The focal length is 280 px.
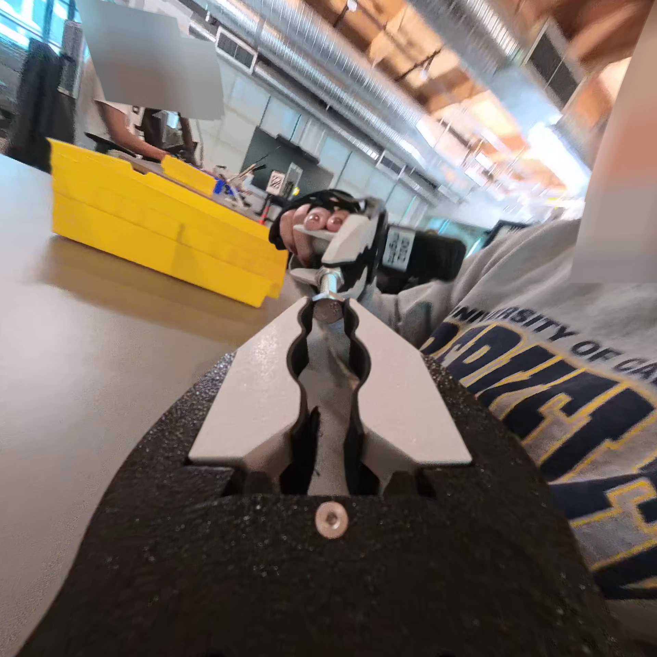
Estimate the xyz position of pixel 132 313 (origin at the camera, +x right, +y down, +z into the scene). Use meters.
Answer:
(-0.193, -0.015, 0.272)

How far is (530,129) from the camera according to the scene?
282.0 centimetres

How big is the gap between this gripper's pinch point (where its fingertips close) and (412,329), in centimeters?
32.6

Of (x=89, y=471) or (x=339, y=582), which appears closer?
(x=339, y=582)

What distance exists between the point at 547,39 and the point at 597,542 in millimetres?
3608

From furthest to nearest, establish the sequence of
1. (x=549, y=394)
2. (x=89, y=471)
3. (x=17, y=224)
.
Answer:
1. (x=17, y=224)
2. (x=549, y=394)
3. (x=89, y=471)

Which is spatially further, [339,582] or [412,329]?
[412,329]

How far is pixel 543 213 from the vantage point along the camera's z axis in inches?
174.91

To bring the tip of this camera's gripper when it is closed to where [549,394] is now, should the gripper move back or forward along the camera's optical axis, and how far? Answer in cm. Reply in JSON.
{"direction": "forward", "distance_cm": 7.2}

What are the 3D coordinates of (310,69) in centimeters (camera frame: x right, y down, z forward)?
(-27.1, -398.3, 424.2)

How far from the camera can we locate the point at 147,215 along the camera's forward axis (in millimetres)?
343

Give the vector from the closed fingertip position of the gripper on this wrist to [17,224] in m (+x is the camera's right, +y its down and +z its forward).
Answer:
(-0.363, -0.106, 0.170)

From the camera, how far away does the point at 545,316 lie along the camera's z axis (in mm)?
275

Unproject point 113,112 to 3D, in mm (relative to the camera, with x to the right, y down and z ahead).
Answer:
(-1219, -1225, 1565)

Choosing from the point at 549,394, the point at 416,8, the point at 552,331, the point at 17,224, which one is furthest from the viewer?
the point at 416,8

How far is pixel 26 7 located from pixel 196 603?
6363 millimetres

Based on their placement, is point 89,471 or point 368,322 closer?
point 368,322

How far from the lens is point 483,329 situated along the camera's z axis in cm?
31.5

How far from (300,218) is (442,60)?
487.9 centimetres

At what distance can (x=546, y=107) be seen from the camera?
250.2 centimetres

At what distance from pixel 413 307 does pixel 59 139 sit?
2201mm

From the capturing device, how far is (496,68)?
2.390 meters

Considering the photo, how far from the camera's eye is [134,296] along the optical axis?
0.984ft

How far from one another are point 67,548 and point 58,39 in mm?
6183

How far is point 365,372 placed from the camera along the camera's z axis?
91 millimetres

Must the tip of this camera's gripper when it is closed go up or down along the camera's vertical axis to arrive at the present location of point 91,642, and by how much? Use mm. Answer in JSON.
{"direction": "down", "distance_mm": 58}

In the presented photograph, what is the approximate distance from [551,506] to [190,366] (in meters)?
0.250
